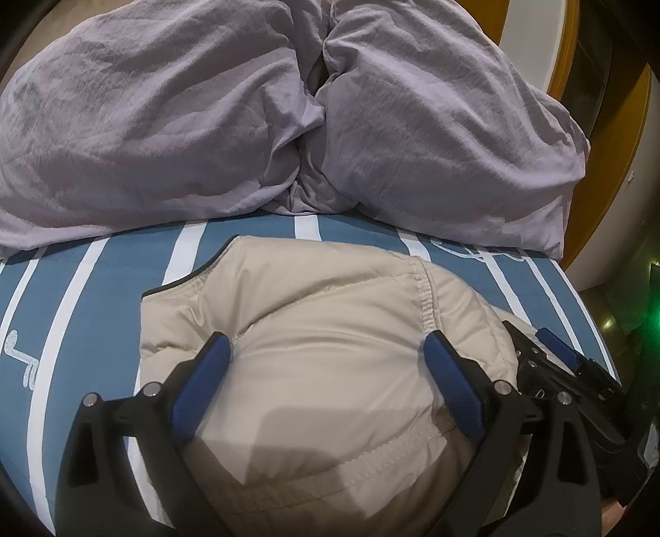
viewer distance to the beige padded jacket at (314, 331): 108 mm
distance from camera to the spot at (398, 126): 226 mm
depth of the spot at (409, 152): 241 mm
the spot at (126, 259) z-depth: 209 mm
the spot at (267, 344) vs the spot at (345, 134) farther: the spot at (345, 134)
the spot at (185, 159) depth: 208 mm
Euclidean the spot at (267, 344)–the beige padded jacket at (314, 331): 22 mm
